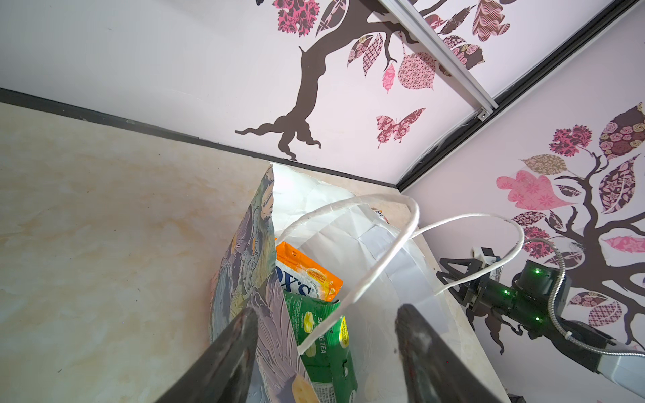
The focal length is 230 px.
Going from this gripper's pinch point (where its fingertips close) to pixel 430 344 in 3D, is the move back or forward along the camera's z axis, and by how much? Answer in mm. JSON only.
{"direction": "back", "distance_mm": 24}

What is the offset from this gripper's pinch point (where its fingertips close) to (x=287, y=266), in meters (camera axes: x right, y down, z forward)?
(-0.045, 0.031, 0.171)

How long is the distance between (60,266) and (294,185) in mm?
310

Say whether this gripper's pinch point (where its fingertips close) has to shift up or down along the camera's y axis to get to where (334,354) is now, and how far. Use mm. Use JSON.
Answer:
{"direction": "down", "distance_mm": 91}

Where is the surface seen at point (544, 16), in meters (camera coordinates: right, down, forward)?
(0.555, -0.416, 0.571)

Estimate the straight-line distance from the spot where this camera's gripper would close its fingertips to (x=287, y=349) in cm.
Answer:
5.7

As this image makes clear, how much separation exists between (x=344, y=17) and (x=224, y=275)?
47.7cm

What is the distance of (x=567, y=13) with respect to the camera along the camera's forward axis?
0.58 meters

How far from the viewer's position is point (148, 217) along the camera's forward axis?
36.0 centimetres

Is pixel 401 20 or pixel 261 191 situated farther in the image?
pixel 401 20

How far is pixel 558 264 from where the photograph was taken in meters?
0.63

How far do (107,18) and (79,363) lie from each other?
430 mm

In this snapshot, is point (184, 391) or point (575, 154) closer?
point (184, 391)

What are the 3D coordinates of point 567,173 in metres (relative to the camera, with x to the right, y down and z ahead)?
(0.681, -0.047, 0.637)

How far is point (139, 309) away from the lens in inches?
11.57

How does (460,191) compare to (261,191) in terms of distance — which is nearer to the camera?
(261,191)

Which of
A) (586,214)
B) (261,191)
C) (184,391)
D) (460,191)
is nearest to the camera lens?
(184,391)

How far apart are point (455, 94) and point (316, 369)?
79.1 cm

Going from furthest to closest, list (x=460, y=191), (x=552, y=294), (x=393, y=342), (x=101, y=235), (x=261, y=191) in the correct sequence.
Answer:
(x=460, y=191) > (x=552, y=294) > (x=101, y=235) > (x=393, y=342) > (x=261, y=191)

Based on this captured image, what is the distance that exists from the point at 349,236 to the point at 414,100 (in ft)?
1.79

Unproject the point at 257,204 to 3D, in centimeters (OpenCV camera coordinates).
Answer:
(-6.3, 1.1, 20.7)

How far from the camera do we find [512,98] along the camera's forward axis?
735 mm

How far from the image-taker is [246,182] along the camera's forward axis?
0.51 metres

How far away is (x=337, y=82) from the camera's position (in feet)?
1.82

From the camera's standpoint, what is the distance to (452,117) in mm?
799

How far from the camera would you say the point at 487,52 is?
0.61m

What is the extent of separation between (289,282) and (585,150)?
0.85 meters
